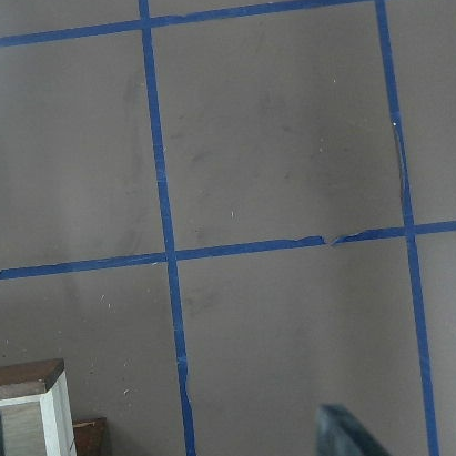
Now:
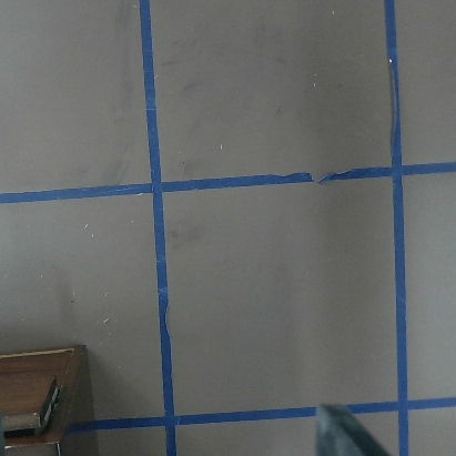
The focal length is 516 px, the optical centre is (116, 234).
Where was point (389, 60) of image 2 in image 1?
[393, 123]
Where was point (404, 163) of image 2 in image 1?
[416, 223]
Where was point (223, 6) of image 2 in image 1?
[227, 80]
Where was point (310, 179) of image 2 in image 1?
[322, 242]
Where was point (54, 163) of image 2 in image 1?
[70, 236]
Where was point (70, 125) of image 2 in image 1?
[84, 199]
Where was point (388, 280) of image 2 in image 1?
[410, 340]
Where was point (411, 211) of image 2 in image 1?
[427, 270]
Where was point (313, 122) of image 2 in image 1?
[322, 186]
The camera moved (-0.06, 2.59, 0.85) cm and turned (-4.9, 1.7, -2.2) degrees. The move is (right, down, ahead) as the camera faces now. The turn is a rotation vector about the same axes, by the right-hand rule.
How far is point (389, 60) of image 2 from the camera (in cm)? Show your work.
Same point in image 1: (393, 123)
Lens distortion: small
Without the rotation = (393, 123) rotated by (4.9, -1.7, 2.2) degrees = (384, 89)
Shift in y = 89 - 60 = 29 px
Pixels from centre = 89 - 234 = -145 px
Depth = (focal length * move down - pixels from centre * move ahead) / shift = (516 * 2.59 - (-145) * 0.85) / 29 = (1336.44 - (-123.25)) / 29 = 1459.69 / 29 = 50.3 cm
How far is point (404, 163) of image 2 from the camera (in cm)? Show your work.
Same point in image 1: (416, 223)
Lens distortion: small
Without the rotation = (416, 223) rotated by (4.9, -1.7, 2.2) degrees = (398, 190)
Shift in y = 190 - 163 = 27 px
Pixels from centre = 190 - 234 = -44 px
Depth = (focal length * move down - pixels from centre * move ahead) / shift = (516 * 2.59 - (-44) * 0.85) / 27 = (1336.44 - (-37.4)) / 27 = 1373.84 / 27 = 50.9 cm
